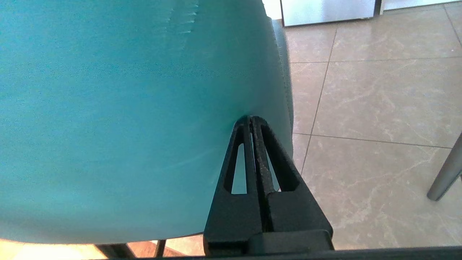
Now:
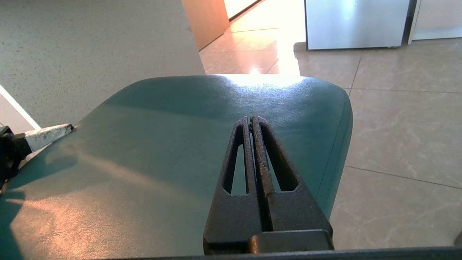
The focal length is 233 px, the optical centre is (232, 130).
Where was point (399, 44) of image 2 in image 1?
[371, 15]
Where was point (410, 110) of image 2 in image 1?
[385, 78]
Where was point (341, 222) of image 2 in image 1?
[326, 189]
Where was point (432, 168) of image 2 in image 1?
[407, 130]
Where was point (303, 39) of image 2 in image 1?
[279, 16]
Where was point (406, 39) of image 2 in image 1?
[378, 9]
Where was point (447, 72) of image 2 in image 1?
[416, 39]
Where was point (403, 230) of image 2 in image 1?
[383, 189]
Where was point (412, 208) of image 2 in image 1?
[390, 169]
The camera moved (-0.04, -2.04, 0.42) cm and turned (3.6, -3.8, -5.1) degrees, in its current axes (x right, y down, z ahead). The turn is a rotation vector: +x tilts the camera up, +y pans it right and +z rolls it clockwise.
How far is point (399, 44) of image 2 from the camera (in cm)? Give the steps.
In image 1: (371, 15)
Lens distortion: small
With the camera's turn undone = (371, 15) rotated by (-3.6, 3.8, 5.1) degrees = (398, 42)
Parallax in y = 42 − 44 = -2 px, too small to triangulate
Depth by eye ≈ 155.8 cm
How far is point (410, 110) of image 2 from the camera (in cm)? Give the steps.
In image 1: (385, 78)
Lens distortion: small
With the camera's turn undone = (385, 78) rotated by (-3.6, 3.8, 5.1) degrees = (410, 106)
Parallax in y = 106 − 110 = -4 px, too small to triangulate
Depth by eye ≈ 108.4 cm
